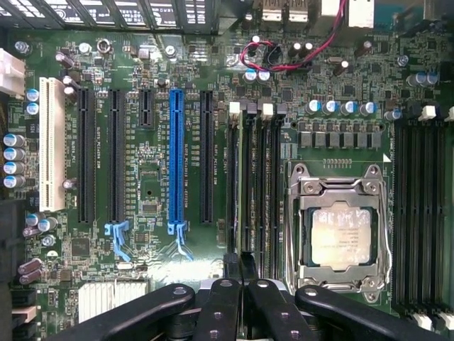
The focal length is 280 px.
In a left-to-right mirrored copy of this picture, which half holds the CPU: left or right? left
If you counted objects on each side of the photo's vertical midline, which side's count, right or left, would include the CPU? right
